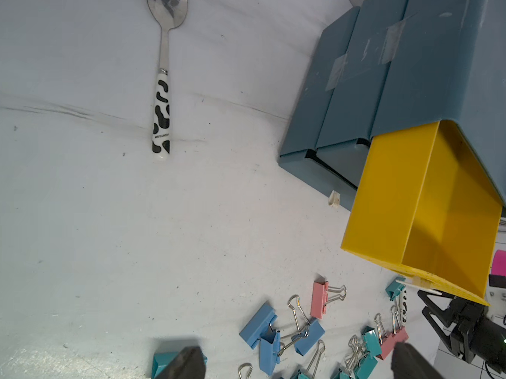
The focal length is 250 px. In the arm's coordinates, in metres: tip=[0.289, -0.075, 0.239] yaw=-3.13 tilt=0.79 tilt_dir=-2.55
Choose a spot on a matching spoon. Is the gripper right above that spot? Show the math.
Matching spoon: at (163, 103)
Where the gripper would land: (154, 252)
Offset right in the picture ≈ 0.011 m
Offset up in the picture ≈ 0.144 m
Picture right, in the arm's axes = (cos(yaw), sin(yaw)) = (cos(-3.13), sin(-3.13)) = (-1.000, -0.012)
Picture up, in the arm's axes = (-sin(yaw), cos(yaw)) = (0.012, -1.000)
Move = offset right · picture right + offset up · picture up = 0.011 · (-1.000, -0.012) + 0.144 · (0.012, -1.000) = (-0.009, -0.144) m
Target = tip + move = (0.289, -0.075) + (-0.009, -0.144) = (0.280, -0.219) m
Distance to move = √((-0.009)² + (-0.144)²) = 0.144 m
Lined up (within 0.02 m)? 0.144 ≥ 0.02, so no
